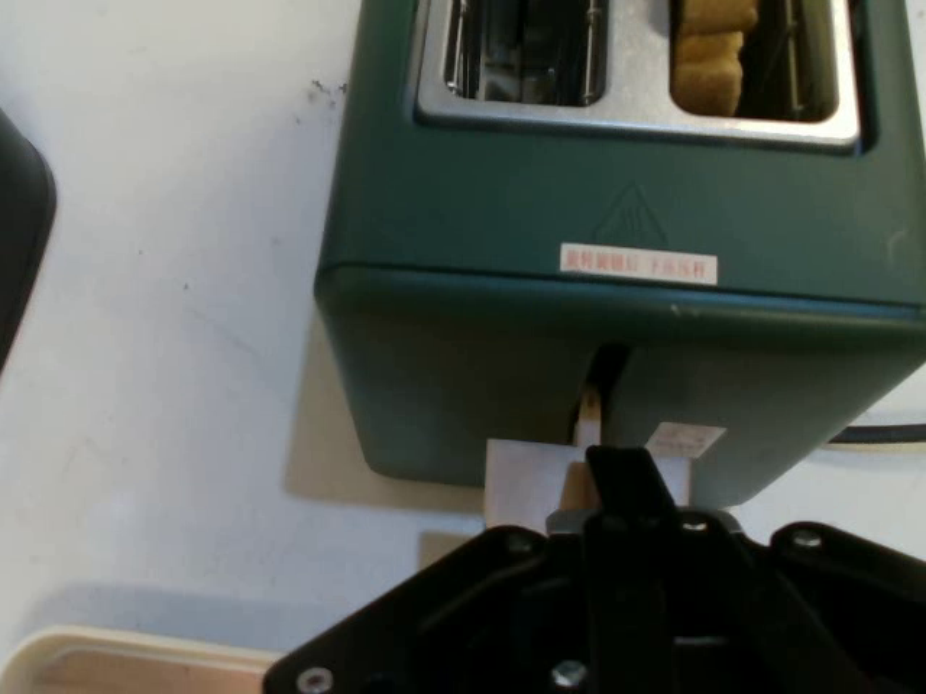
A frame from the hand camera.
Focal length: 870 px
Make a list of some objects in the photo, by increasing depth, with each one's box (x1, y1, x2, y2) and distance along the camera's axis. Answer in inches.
- green toaster: [315, 0, 926, 506]; 6.8 in
- bread slice: [674, 32, 745, 64]; 7.3 in
- bread slice: [671, 56, 744, 117]; 7.5 in
- beige tray: [0, 627, 279, 694]; 11.1 in
- black plastic object: [831, 424, 926, 445]; 12.2 in
- black plastic object: [0, 111, 55, 369]; 12.9 in

